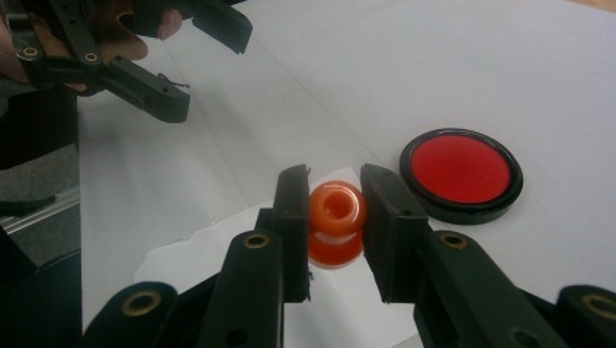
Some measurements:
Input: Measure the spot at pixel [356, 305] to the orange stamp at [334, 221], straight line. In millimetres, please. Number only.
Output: 85
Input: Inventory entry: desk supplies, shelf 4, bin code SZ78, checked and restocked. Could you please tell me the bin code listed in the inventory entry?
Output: SZ78
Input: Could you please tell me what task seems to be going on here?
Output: Stamping with an ink pad
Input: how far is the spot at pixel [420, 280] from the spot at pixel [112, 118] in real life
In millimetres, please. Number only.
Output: 313
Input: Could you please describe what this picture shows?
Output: A black gripper holds a small orange object over a white surface, with a round red pad in a black case to the right and another black gripper by a hand at the upper left.
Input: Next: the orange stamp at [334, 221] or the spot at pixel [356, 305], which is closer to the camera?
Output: orange stamp at [334, 221]
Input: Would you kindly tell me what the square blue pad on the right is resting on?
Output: The pad is round and red; it rests on a white surface.
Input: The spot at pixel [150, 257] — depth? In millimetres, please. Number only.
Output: 190
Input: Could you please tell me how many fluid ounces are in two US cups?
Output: 16 fluid ounces
